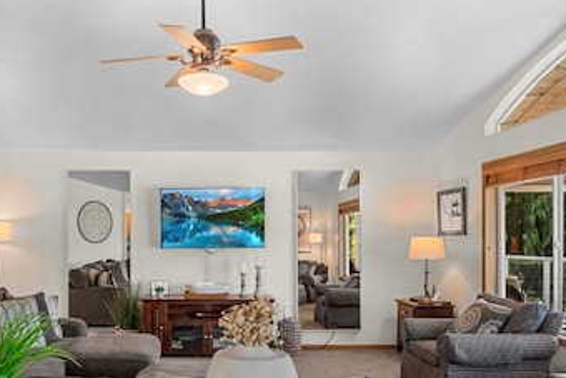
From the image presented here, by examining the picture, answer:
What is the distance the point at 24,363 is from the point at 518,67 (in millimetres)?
4902

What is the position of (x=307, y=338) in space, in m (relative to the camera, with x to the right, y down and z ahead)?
(0.27, 1.78, 6.72)

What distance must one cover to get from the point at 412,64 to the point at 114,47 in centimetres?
245

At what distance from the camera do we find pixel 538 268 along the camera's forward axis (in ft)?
17.8

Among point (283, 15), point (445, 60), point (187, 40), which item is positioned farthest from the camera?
point (445, 60)

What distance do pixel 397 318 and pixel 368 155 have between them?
1.93 metres

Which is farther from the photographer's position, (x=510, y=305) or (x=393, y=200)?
(x=393, y=200)

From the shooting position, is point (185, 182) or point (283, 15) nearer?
point (283, 15)

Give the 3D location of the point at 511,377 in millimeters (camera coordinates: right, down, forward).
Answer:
(1672, 1411, 4428)

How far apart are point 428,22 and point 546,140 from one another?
149 centimetres

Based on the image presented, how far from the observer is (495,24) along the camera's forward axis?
180 inches

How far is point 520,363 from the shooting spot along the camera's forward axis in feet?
14.6

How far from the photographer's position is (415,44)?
475 centimetres

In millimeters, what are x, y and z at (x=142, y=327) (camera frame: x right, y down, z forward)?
(-1535, 1509, 5932)

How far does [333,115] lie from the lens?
5.95 metres

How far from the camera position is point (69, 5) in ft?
12.5

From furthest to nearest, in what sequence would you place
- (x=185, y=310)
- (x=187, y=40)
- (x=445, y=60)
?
(x=185, y=310) → (x=445, y=60) → (x=187, y=40)

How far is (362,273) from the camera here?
267 inches

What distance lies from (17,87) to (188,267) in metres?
2.76

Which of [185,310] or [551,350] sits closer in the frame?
[551,350]

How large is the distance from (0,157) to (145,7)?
132 inches

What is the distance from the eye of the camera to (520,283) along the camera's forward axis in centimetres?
567

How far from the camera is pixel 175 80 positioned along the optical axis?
3452mm
